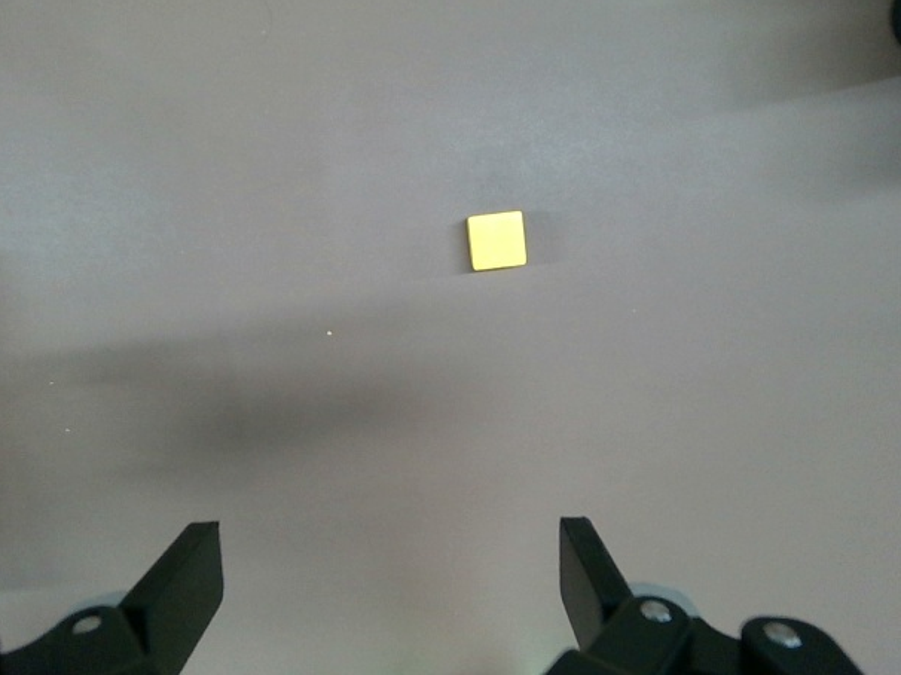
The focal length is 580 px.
From the wrist cam's point of view, where is the yellow block relative to the gripper's aim, horizontally and vertically? No need to be exact.
75 millimetres right, 94 millimetres up

How far forward, along the gripper's axis, is the yellow block from the tips of the jaws? No need to be exact.
376 millimetres

